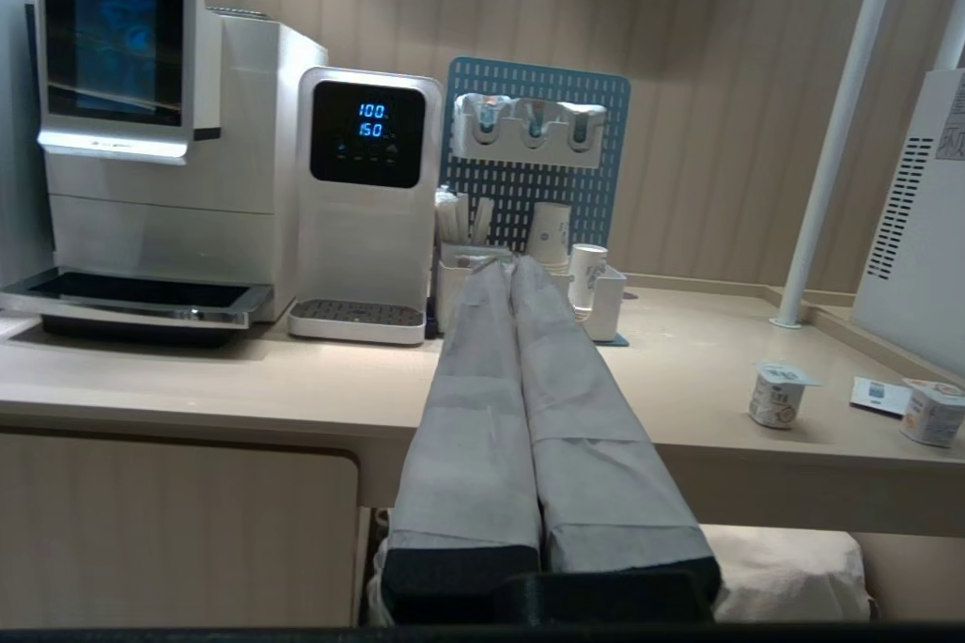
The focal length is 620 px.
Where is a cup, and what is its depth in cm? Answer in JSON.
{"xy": [590, 256], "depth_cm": 91.0}
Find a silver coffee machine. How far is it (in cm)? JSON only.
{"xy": [173, 72], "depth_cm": 66.6}
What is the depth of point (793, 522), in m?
0.70
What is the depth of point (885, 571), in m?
0.94
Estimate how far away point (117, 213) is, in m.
0.80
